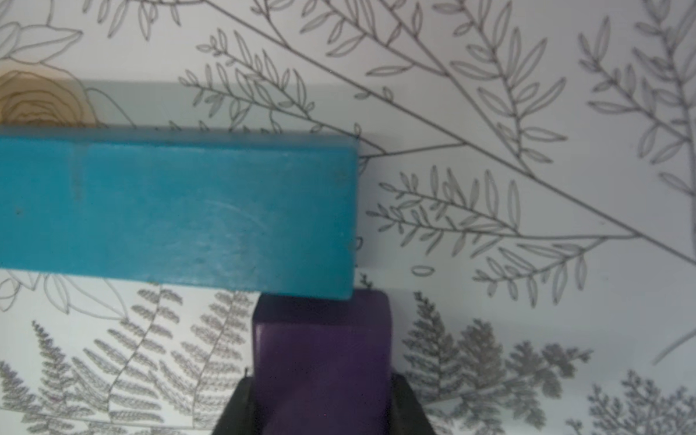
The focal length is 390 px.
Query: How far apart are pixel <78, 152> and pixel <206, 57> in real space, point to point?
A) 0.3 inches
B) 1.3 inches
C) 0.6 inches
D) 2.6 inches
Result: B
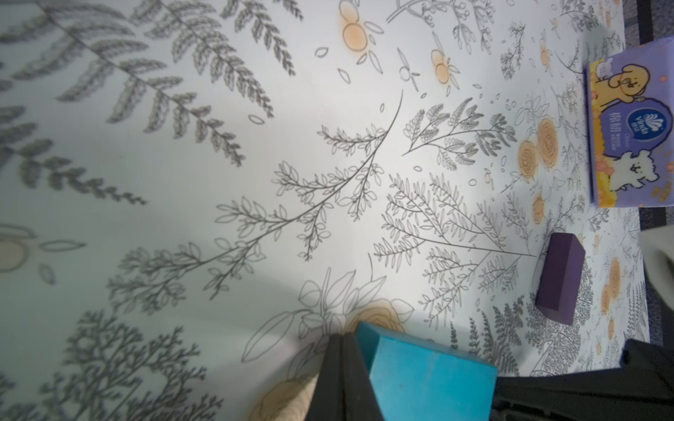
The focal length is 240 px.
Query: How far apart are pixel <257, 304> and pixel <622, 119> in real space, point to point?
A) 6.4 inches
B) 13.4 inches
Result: B
